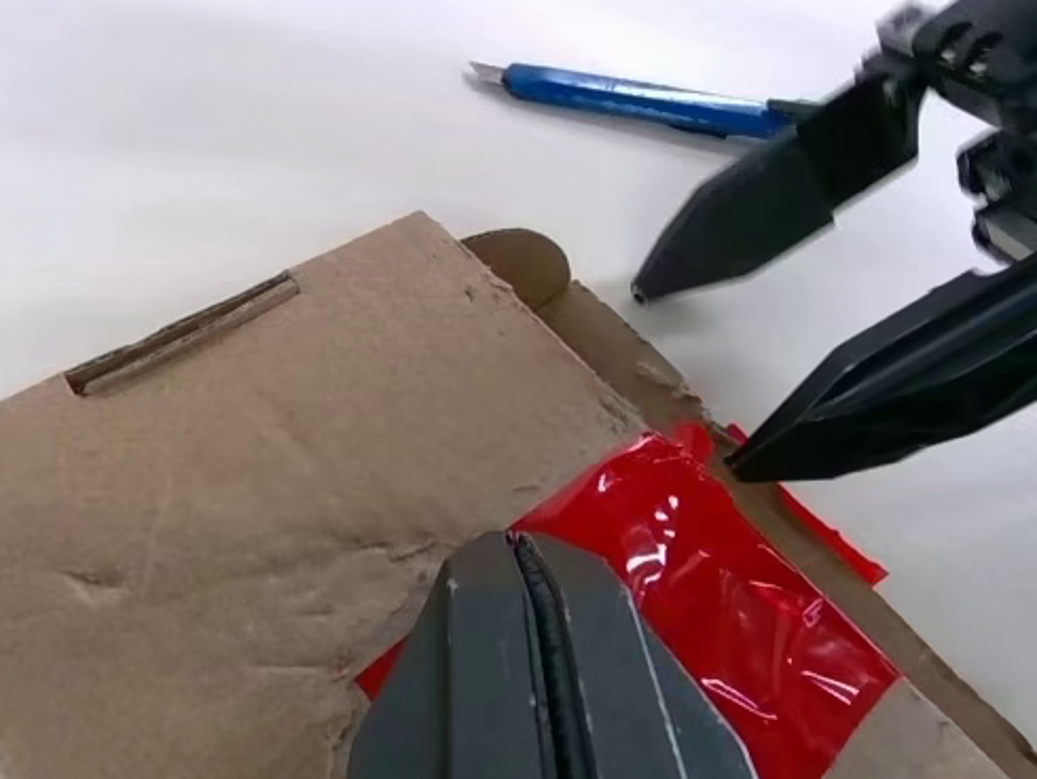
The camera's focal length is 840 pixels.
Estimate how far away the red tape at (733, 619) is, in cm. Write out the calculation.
Actual size ≈ 4.7 cm
Endpoints: (598, 466), (843, 742)
Size in the image = sqrt((843 - 598)^2 + (742 - 466)^2) = 369 px
Depth = focal length * actual size / size in the image = 840 * 4.7 / 369 = 10.7 cm
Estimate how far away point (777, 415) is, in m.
0.141
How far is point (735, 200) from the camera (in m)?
0.179
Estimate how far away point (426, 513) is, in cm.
11.0
